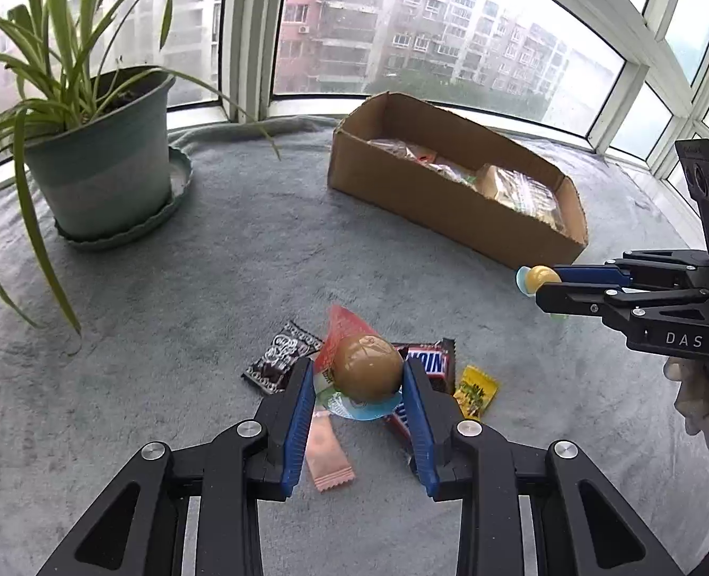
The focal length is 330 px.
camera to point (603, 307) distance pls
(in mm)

138

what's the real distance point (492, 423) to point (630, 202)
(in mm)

710

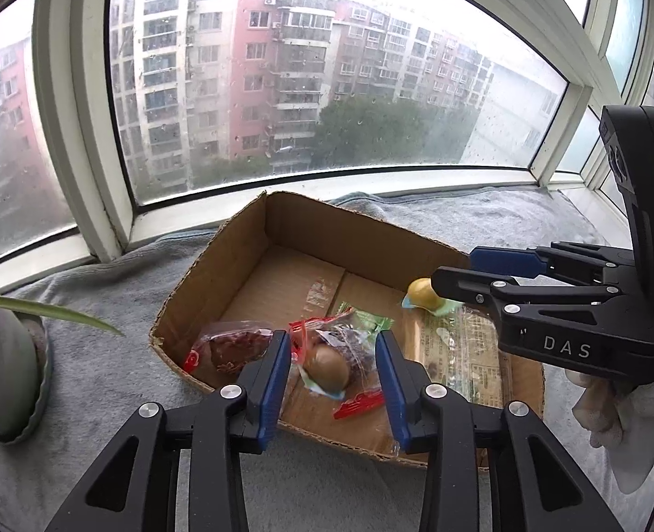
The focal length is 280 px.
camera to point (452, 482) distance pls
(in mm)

43

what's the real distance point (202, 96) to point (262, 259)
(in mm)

169

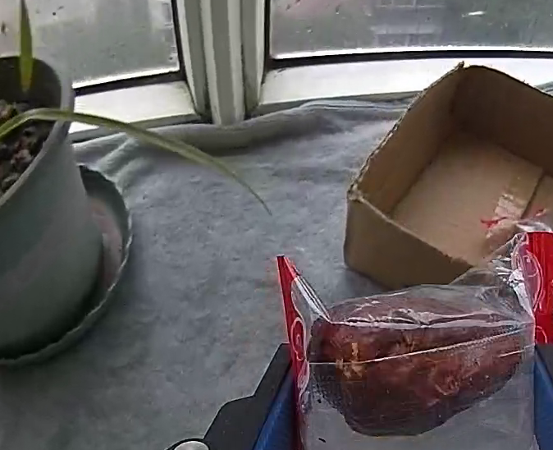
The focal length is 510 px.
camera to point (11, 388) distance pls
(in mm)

259

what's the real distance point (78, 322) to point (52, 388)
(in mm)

42

